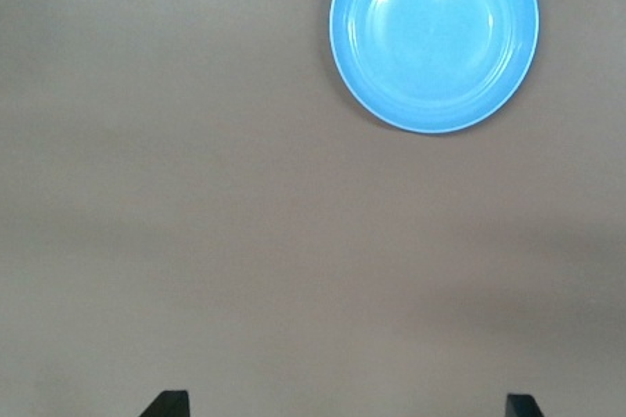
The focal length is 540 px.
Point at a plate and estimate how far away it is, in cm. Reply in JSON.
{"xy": [435, 7], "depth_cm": 52.2}
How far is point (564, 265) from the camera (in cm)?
59.5
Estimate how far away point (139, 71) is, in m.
0.546
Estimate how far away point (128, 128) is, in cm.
56.1
